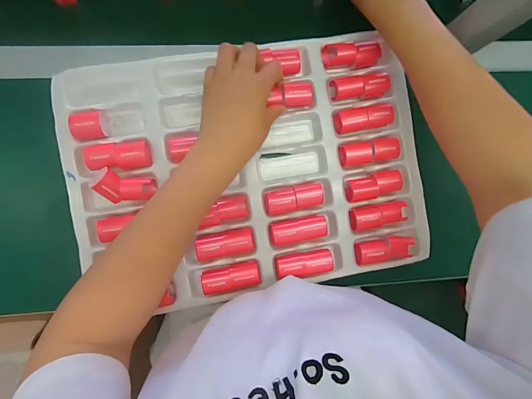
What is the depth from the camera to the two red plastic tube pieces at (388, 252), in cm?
40.4
